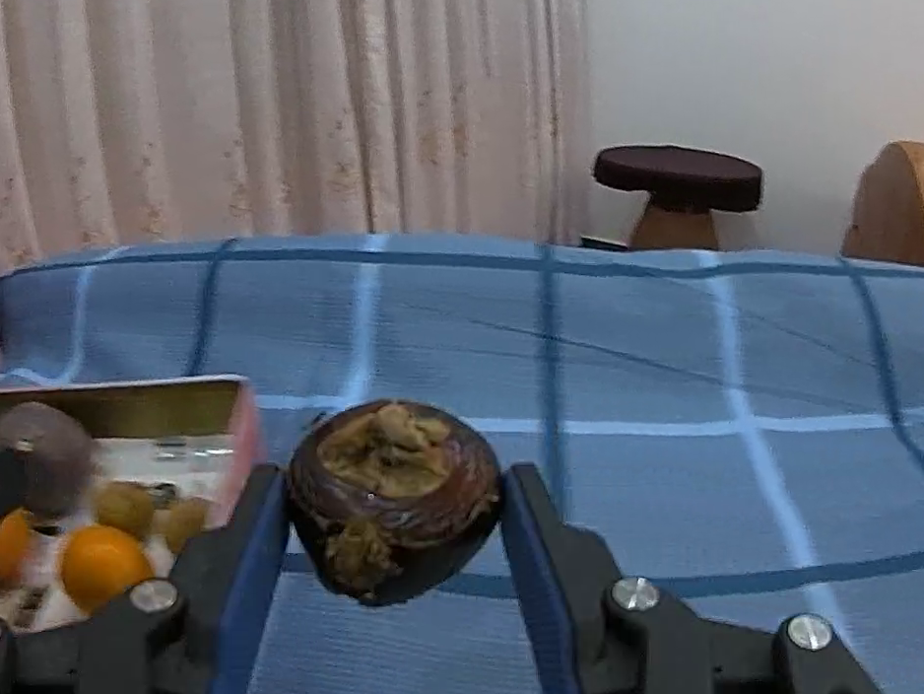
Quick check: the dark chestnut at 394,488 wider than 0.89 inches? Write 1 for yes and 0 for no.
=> 1
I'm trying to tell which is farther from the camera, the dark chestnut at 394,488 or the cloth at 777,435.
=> the cloth
